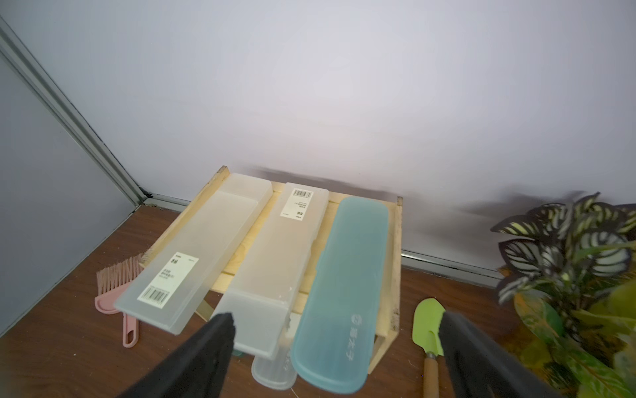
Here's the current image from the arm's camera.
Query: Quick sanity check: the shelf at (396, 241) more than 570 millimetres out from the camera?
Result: no
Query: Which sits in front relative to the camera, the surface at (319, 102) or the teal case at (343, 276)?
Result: the teal case at (343, 276)
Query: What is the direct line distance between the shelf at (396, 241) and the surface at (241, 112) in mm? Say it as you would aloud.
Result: three hundred twenty-nine millimetres
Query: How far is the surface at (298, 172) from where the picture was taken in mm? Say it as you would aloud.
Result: four hundred fifty millimetres
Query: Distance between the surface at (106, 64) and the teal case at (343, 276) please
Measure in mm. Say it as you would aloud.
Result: five hundred forty-one millimetres
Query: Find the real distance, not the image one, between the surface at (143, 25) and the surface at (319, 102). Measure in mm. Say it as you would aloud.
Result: two hundred ninety-two millimetres
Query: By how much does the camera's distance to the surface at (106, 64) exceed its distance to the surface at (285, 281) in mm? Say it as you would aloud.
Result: one hundred forty-four millimetres
